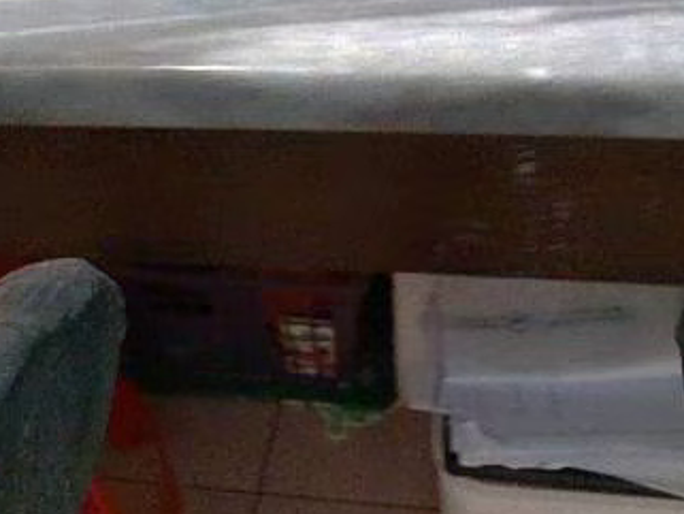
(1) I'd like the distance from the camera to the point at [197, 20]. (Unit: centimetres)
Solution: 19
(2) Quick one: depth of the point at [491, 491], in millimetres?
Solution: 696
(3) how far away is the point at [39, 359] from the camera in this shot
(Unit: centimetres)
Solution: 8
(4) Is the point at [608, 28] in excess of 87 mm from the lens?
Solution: Yes
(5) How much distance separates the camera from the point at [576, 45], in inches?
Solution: 7
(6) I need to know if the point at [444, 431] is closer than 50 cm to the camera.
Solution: No
